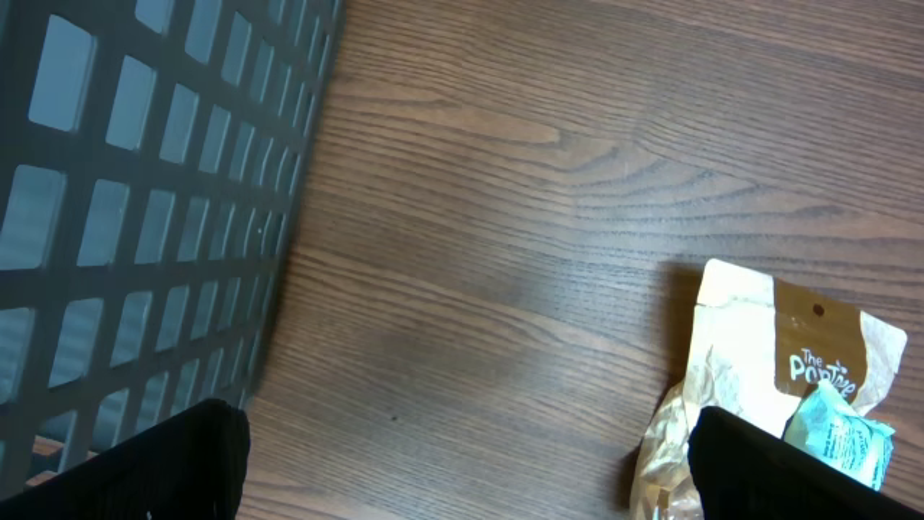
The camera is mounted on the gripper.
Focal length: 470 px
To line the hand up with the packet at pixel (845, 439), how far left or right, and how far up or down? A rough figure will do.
195 mm to the right, then 113 mm down

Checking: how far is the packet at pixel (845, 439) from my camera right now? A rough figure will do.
236 mm

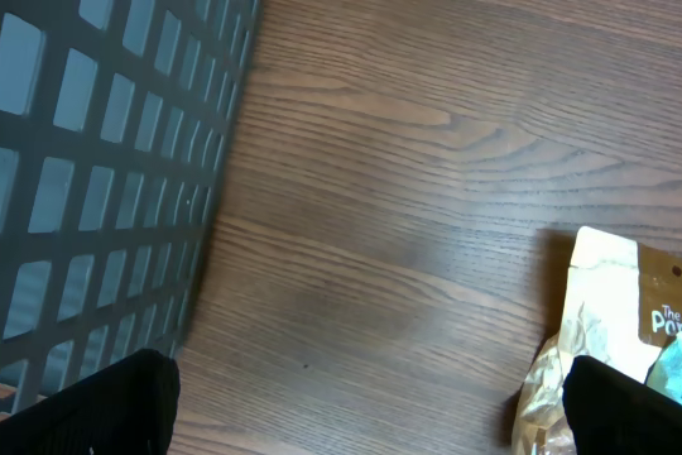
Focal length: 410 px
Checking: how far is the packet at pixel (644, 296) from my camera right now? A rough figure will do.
256 mm

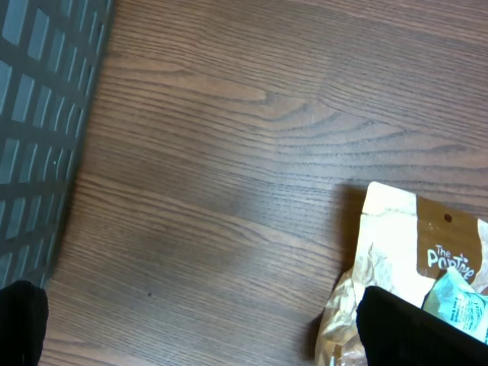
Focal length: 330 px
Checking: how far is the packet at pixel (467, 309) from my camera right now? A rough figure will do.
236 mm

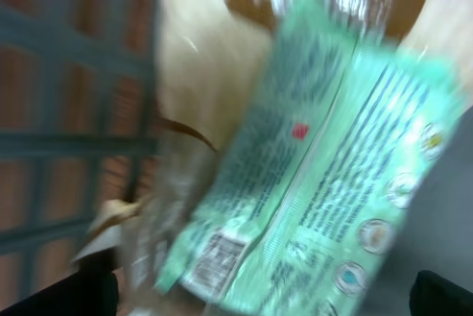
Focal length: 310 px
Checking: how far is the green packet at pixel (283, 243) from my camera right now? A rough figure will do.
113 mm

